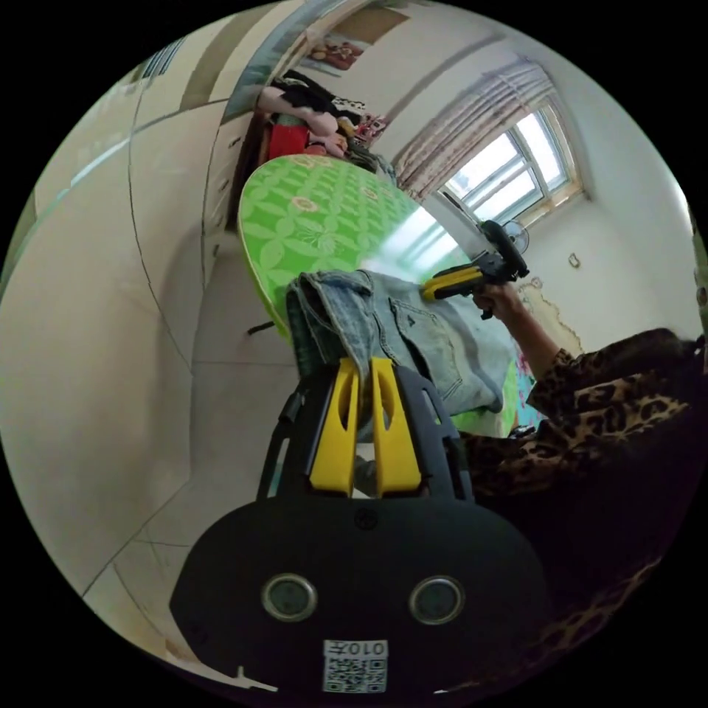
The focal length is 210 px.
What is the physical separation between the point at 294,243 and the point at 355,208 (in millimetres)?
275

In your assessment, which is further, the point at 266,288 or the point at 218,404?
the point at 218,404

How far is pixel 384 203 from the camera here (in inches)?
22.49

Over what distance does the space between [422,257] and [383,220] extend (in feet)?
0.508

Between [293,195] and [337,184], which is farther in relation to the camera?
[337,184]

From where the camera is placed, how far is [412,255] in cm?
49.6

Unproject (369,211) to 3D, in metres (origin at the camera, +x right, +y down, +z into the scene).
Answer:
(0.035, -0.405, 0.476)

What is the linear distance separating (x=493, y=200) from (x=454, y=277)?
352.0 centimetres

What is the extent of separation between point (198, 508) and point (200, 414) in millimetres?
445

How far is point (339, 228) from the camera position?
0.359 metres

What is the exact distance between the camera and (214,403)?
2.807 ft

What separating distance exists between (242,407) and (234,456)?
9.78 inches

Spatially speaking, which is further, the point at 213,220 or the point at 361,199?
the point at 213,220

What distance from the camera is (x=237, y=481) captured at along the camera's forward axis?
30.76 inches

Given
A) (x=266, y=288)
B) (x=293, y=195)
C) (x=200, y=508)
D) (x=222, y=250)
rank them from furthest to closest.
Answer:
1. (x=222, y=250)
2. (x=200, y=508)
3. (x=293, y=195)
4. (x=266, y=288)

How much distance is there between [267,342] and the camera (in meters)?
1.143

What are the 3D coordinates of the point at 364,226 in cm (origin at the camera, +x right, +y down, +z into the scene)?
(1.9, -30.8, 41.8)

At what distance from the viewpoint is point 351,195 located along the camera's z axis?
466mm

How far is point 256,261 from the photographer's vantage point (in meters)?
0.226

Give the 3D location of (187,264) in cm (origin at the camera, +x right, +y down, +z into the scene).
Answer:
(-60.9, -34.9, 55.1)

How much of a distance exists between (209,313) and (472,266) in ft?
4.054

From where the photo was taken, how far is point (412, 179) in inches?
61.75

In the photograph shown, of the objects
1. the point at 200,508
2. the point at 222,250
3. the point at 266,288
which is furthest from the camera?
the point at 222,250
